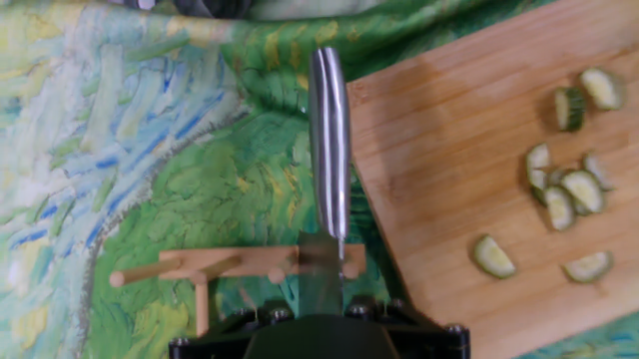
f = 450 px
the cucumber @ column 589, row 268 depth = 33.2cm
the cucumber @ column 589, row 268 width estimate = 1.9cm
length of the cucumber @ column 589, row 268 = 3.5cm
